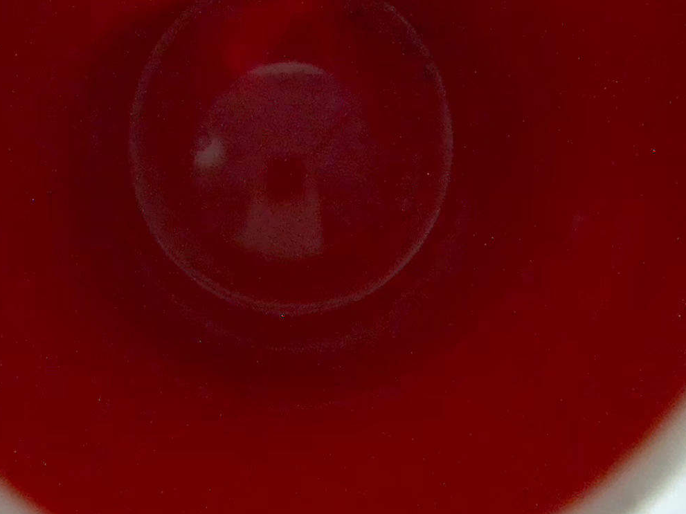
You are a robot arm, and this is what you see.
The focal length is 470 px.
How far to the side of the end effector does the red-lined mug @ (x=306, y=139) lie? (in inches) right 0.2 inches
how far is the red-lined mug @ (x=306, y=139) in front of gripper along the direction its pointing
(in inches) ~1.9 inches
Tell me whether the red-lined mug @ (x=306, y=139) is above or below the gripper axis in the wrist view, and how far. (in inches) up 2.0 inches
